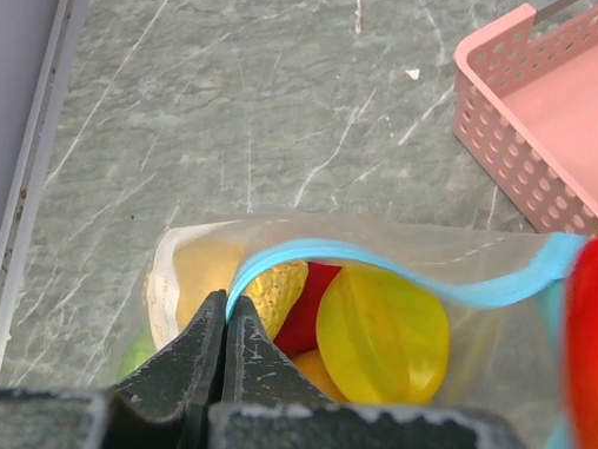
**depth from camera for pixel (179, 374)
A) 336 millimetres B) 84 millimetres C) 168 millimetres**
B)

**Is pixel (61, 296) nearer to the point the photo was taken from than pixel (409, 21)?
A) Yes B) No**
A)

**Give the depth of pixel (430, 374) relative to the camera.
A) 149 millimetres B) 56 millimetres C) 91 millimetres D) 244 millimetres**
D)

**is pixel (190, 390) more distant from the lens than pixel (70, 332)
A) Yes B) No**
B)

**how far is pixel (61, 296) from pixel (563, 177) in real life
A) 230 millimetres B) 365 millimetres C) 580 millimetres D) 144 millimetres**
B)

